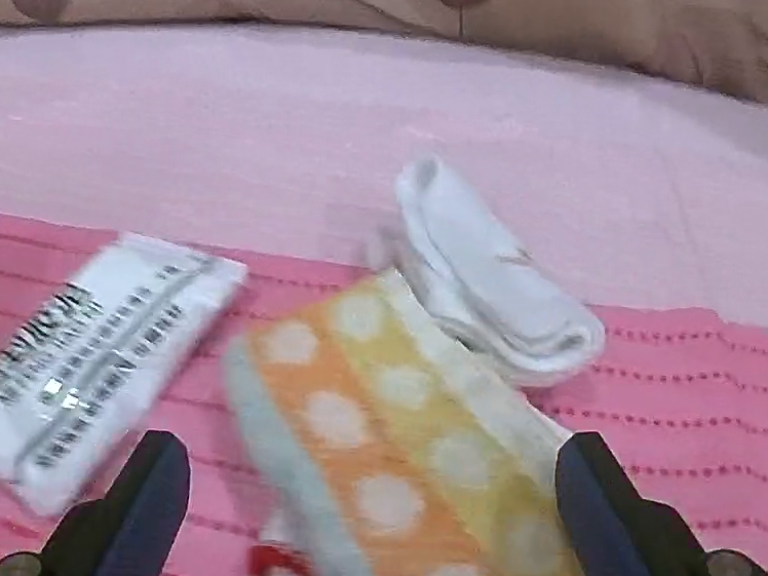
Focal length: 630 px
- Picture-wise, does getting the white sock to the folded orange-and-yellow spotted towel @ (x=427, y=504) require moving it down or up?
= down
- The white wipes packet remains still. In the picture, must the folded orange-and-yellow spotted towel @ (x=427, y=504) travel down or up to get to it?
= up
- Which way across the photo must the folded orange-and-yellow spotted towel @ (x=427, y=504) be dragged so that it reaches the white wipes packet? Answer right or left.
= left
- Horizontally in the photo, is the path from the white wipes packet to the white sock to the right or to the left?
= right
